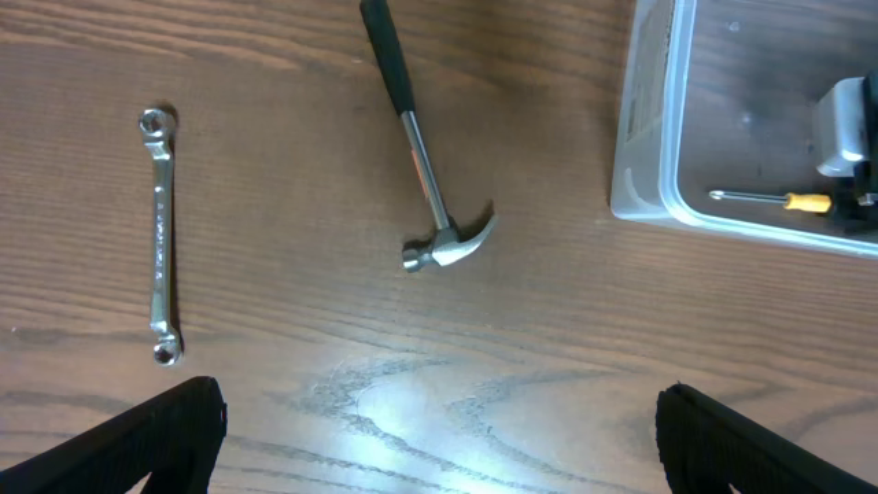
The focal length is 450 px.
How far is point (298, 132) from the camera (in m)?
0.297
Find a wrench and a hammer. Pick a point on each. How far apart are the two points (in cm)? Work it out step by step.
Wrench: pixel (157, 121), depth ≈ 29.2 cm
Hammer: pixel (446, 249), depth ≈ 28.4 cm
Difference in the image plane ≈ 20.9 cm
Depth difference = 29.2 - 28.4 = 0.8 cm
Total distance = √(difference in the image plane² + depth difference²) = √(20.9² + 0.8²) = 20.9 cm
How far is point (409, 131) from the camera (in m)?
0.292
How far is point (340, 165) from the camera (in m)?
0.297
